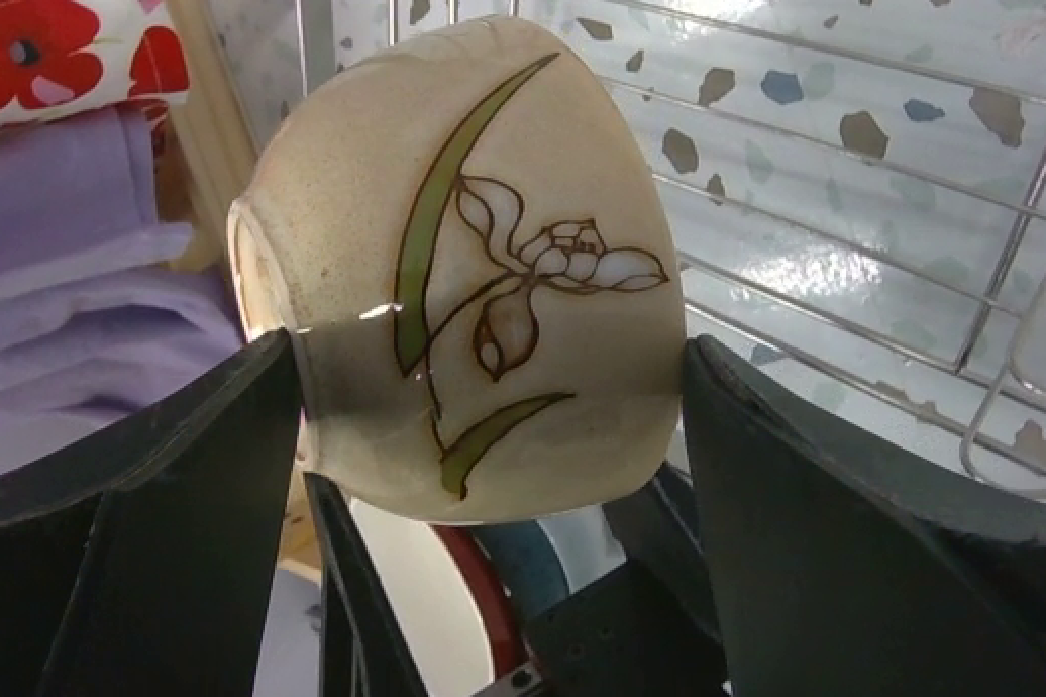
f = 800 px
(1) I'm curious how wide the tan bowl is.
[A] 0.07 meters [B] 0.13 meters
Solution: A
(2) Could you figure out which of the dish rack seen at column 802, row 255 and the tan bowl is farther away?
[A] the tan bowl [B] the dish rack
Solution: B
